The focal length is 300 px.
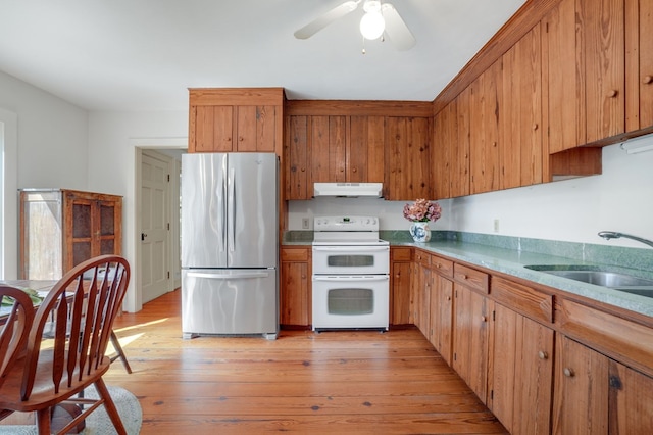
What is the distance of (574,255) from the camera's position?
5.63ft

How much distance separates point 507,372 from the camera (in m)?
1.41

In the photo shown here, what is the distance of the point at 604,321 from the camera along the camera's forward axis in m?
0.93

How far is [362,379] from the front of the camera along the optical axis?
207 centimetres

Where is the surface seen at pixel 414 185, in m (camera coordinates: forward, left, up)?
(3.24, -0.96, 0.35)

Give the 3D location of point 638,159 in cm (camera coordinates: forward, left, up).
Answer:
(140, -147, 27)

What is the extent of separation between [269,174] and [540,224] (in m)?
2.16

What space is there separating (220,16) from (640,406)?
2.57 m

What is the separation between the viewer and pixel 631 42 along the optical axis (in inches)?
44.9

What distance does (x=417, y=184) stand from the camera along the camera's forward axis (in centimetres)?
324

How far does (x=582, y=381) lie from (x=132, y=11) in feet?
9.37

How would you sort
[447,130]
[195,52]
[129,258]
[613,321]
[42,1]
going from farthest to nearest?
[129,258] > [447,130] > [195,52] > [42,1] > [613,321]

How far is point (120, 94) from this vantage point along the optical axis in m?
3.06

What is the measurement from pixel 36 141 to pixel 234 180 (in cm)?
201

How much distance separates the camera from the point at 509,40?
1899 mm

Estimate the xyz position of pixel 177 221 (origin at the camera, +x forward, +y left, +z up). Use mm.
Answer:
(4805, 2425, -58)

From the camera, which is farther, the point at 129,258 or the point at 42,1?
the point at 129,258

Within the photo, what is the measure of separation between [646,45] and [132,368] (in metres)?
3.36

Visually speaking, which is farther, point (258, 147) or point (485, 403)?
point (258, 147)

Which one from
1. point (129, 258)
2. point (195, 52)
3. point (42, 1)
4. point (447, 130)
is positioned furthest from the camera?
point (129, 258)

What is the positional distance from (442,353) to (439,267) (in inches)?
25.3

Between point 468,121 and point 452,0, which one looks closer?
point 452,0

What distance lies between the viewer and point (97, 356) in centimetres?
135
